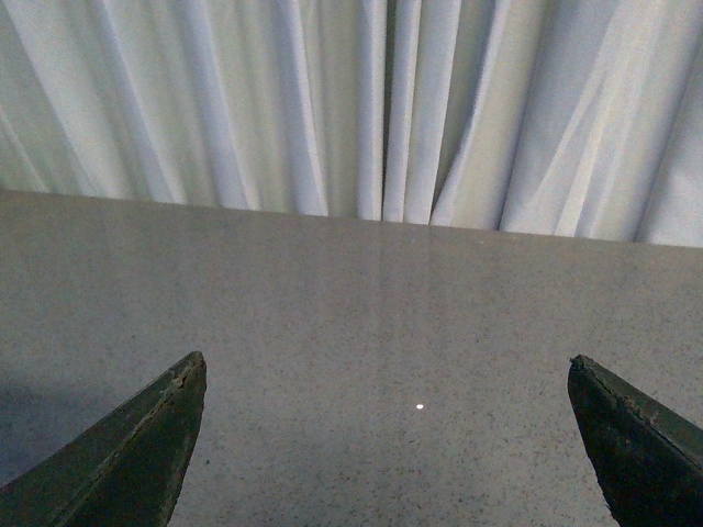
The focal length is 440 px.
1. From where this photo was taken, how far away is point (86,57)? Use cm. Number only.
65.6
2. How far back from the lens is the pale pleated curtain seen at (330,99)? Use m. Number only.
0.614
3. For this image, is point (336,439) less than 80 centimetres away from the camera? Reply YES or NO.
YES
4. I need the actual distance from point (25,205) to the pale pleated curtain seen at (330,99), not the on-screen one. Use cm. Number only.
56.9
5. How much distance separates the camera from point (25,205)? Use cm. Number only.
75.3
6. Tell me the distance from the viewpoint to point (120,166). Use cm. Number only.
76.4
